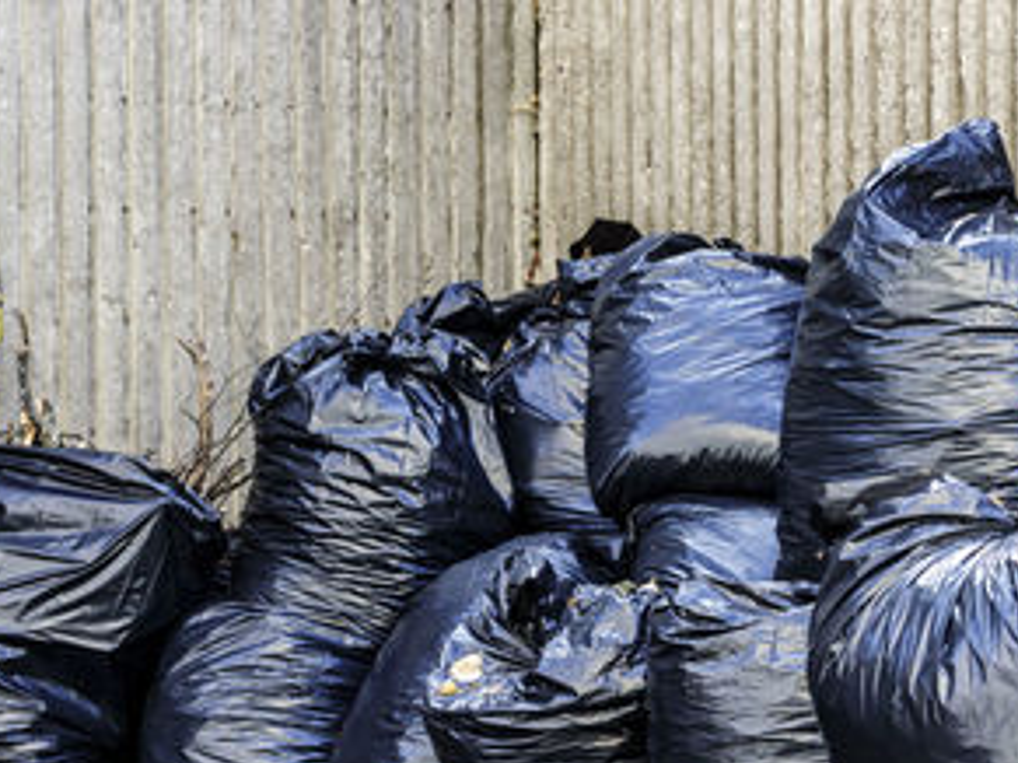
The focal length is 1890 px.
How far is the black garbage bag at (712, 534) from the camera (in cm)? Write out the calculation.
Edge pixels: (628, 539), (778, 537)
True size ≈ 25.9 cm
Size in the image = √((778 − 628)² + (539 − 537)²) = 150 px
Distance = focal length × true size / size in the image = 1890 × 25.9 / 150 = 326.3 cm
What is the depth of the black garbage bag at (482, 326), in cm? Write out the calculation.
Edge pixels: (394, 331), (550, 289)
True size ≈ 38.5 cm
Size in the image = √((550 − 394)² + (331 − 289)²) = 162 px
Distance = focal length × true size / size in the image = 1890 × 38.5 / 162 = 449.2 cm
